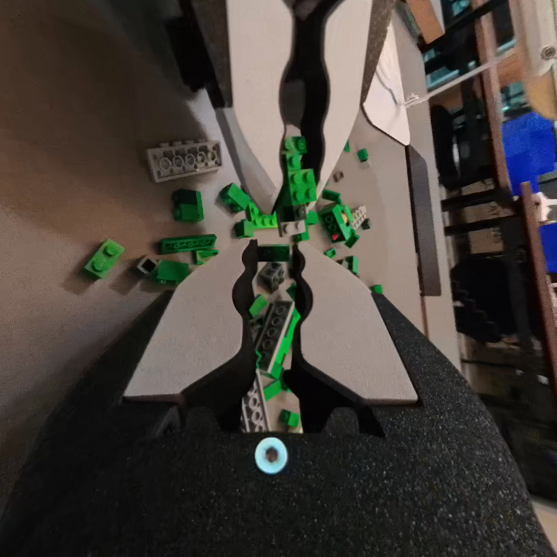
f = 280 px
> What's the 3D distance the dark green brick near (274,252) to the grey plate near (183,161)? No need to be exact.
Around 8 cm.
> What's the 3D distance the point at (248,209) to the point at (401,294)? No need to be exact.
Around 27 cm.
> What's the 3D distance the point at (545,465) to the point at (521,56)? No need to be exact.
Around 419 cm.
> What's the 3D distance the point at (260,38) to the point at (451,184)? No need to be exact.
Around 231 cm.
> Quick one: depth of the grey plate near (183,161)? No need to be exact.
I'd estimate 15 cm.
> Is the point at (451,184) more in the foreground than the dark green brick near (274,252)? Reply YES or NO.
NO
